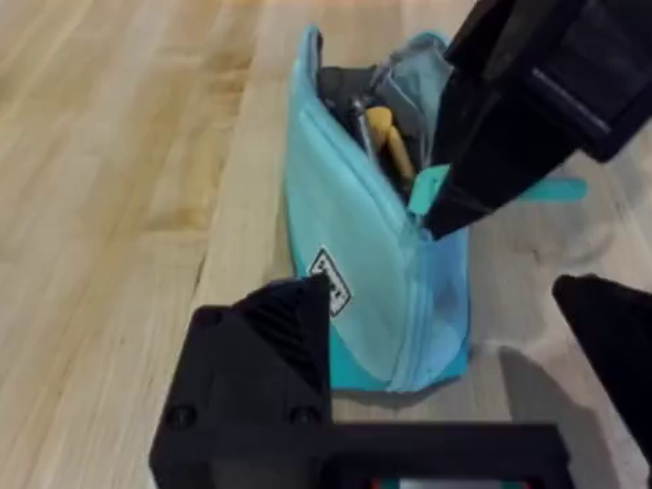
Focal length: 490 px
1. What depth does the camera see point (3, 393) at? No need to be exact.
26 cm
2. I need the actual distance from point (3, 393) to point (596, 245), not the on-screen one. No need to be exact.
36 cm
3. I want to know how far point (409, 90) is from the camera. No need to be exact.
33 cm
